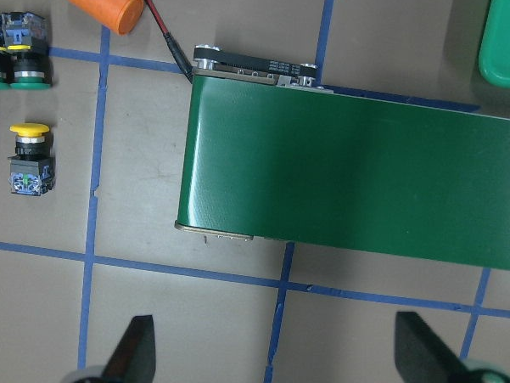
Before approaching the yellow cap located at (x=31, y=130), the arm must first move 24.3 centimetres left and 8.1 centimetres up.
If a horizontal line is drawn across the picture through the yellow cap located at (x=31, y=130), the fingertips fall below it.
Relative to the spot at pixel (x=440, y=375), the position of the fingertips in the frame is higher.
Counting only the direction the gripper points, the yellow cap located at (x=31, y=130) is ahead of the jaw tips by 27.8 centimetres.
